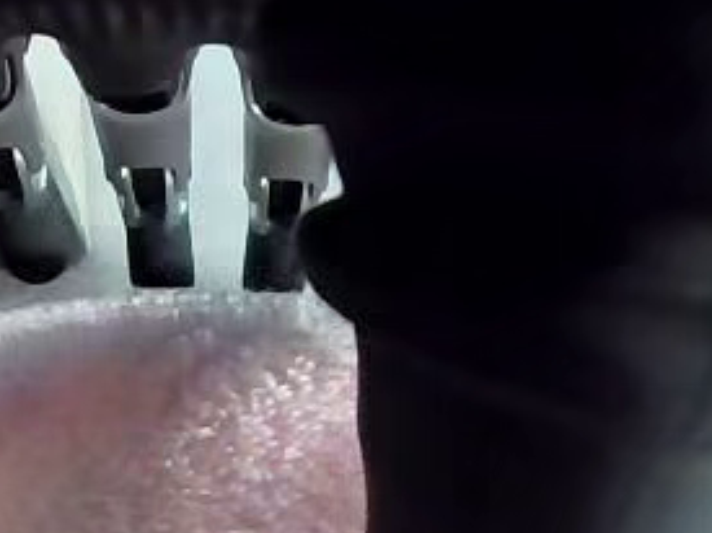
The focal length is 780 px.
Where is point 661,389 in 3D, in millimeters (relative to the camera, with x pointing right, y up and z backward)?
(21, -9, -55)

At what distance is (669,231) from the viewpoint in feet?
0.177

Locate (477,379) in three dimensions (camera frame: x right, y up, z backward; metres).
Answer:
(0.009, -0.009, -0.059)

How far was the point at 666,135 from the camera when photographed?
0.053 meters

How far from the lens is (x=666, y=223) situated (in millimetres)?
54

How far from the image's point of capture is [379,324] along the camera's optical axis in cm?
6.5

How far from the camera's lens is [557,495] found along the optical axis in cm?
5.8

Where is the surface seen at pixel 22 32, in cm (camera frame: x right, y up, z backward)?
(-3.8, 2.6, -9.3)

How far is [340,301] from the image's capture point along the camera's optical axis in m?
0.069

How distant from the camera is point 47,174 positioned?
14.1 centimetres

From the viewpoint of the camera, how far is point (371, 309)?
0.066 m

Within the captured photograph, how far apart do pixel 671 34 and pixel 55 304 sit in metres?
0.127

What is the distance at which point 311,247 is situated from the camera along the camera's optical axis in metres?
0.073
